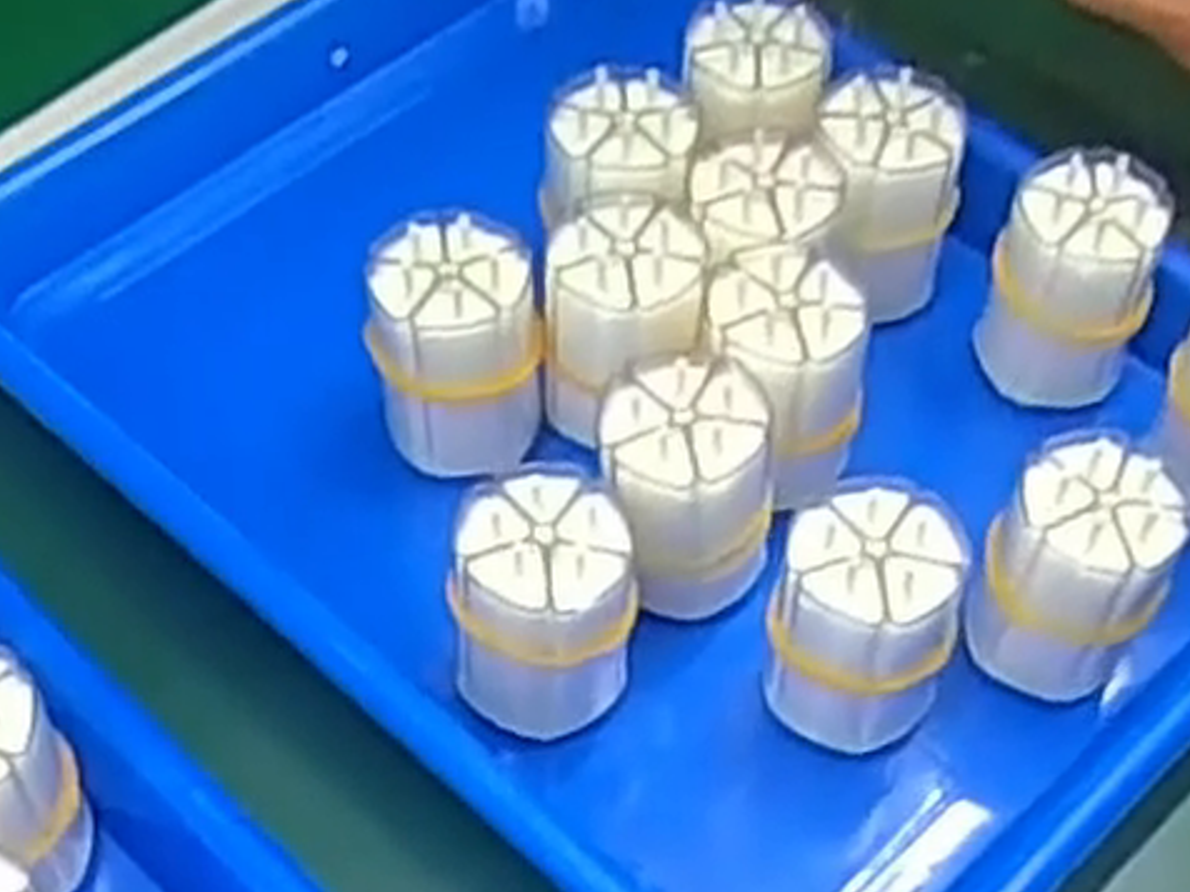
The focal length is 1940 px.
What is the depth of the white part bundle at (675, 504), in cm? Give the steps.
Opposite edges: (678, 357), (696, 621)
Real span ≈ 6.2 cm
Apparent span = √((696 - 678)² + (621 - 357)²) = 265 px
Distance = focal length × real span / apparent span = 1940 × 6.2 / 265 = 45.4 cm
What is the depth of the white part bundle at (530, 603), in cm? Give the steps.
Opposite edges: (540, 465), (540, 742)
Real span ≈ 6.2 cm
Apparent span = 742 - 465 = 277 px
Distance = focal length × real span / apparent span = 1940 × 6.2 / 277 = 43.4 cm
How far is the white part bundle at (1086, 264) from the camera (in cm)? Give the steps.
Opposite edges: (1104, 148), (1040, 409)
Real span ≈ 6.9 cm
Apparent span = √((1104 - 1040)² + (409 - 148)²) = 269 px
Distance = focal length × real span / apparent span = 1940 × 6.9 / 269 = 49.8 cm
